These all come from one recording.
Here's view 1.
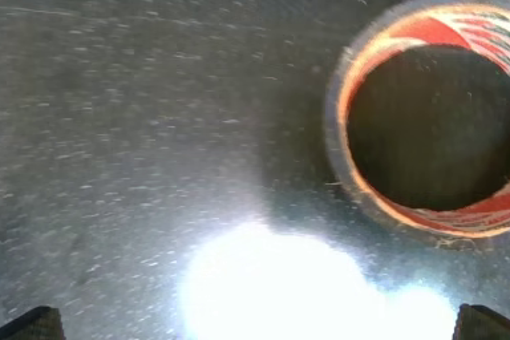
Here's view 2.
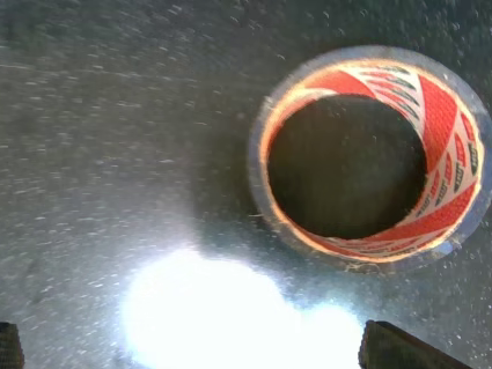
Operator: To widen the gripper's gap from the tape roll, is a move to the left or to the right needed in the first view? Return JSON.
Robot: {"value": "left"}
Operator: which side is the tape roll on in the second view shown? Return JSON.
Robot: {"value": "right"}
